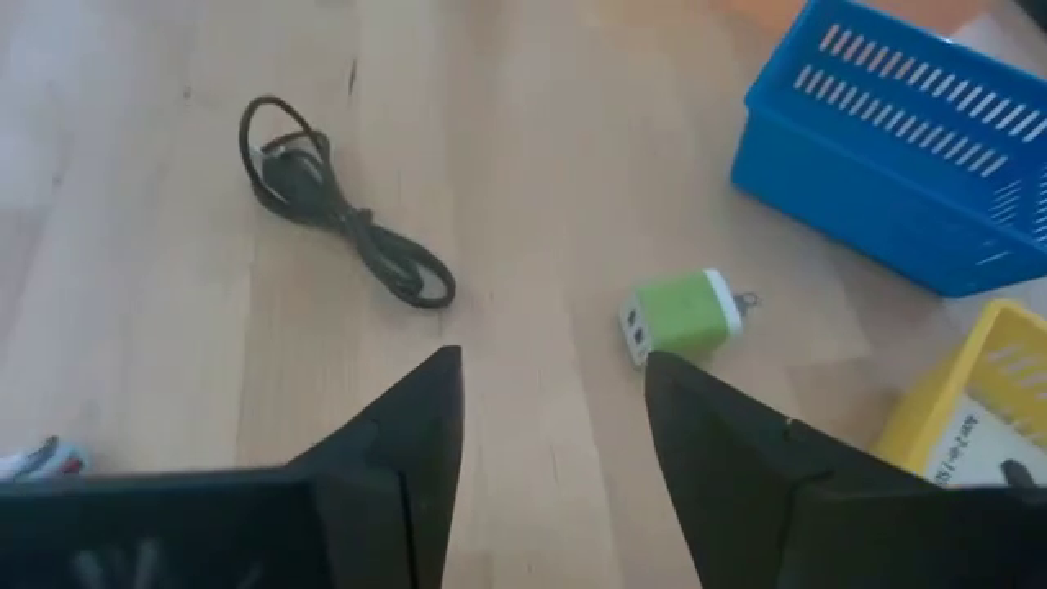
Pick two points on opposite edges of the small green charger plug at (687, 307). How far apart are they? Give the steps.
Real span ≈ 3.2 cm
Edges: (680, 277), (699, 353)
Span in the image = sqrt((699 - 680)^2 + (353 - 277)^2) = 78 px
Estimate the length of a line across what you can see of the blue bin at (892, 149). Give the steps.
Real span ≈ 11.7 cm
Edges: (867, 254), (955, 44)
Span in the image = sqrt((955 - 867)^2 + (254 - 44)^2) = 228 px
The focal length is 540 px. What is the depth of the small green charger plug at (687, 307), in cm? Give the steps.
Distance = focal length * real span / span in the image = 540 * 3.2 / 78 = 22.2 cm
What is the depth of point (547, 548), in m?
0.20
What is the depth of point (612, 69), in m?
0.33
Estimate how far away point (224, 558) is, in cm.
3.7
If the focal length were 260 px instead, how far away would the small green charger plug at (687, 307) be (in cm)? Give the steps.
Distance = focal length * real span / span in the image = 260 * 3.2 / 78 = 10.7 cm
